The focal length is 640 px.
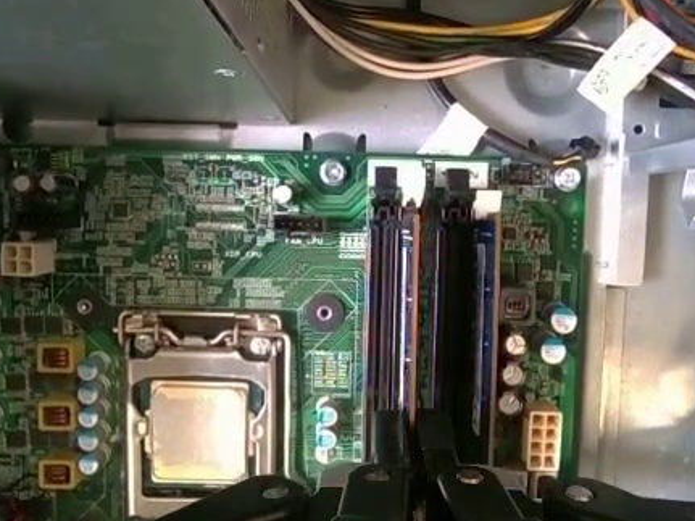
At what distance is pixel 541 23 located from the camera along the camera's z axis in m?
0.192

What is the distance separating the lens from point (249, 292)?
0.199 meters

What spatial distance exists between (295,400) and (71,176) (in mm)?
98

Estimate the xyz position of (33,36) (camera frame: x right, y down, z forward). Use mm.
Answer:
(-51, -37, 105)

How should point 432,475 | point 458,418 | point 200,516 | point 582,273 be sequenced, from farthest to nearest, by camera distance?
point 582,273 > point 458,418 > point 432,475 > point 200,516

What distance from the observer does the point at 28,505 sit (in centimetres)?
20.4

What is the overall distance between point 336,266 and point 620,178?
94mm

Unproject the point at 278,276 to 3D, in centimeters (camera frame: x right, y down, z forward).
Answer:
(-2.1, 0.5, 19.9)

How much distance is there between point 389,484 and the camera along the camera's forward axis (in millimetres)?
116

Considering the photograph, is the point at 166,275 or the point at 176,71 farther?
the point at 166,275

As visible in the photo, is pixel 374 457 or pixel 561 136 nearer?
pixel 374 457

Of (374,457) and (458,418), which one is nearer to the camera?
(374,457)

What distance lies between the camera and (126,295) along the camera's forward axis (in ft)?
0.653

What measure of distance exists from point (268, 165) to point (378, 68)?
0.044 meters

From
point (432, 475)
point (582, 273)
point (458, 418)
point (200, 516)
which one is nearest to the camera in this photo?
point (200, 516)

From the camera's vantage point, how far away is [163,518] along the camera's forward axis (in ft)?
0.330

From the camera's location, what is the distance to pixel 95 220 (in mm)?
198

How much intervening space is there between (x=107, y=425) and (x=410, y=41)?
0.149 m

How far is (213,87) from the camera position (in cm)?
14.7

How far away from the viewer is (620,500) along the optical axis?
0.107m

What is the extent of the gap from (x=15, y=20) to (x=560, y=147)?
6.22 inches

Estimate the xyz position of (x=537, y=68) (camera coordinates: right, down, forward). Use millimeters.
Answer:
(61, -62, 204)

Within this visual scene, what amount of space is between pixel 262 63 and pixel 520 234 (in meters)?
0.101
